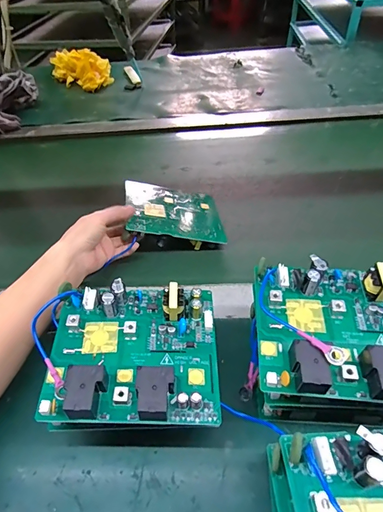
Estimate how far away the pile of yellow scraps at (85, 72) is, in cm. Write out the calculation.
Edges: (52, 70), (111, 70)
Physical size ≈ 15.2 cm
Size in the image = 111 - 52 = 59 px
Focal length ≈ 360 px
Depth = focal length · physical size / size in the image = 360 · 15.2 / 59 = 92.7 cm
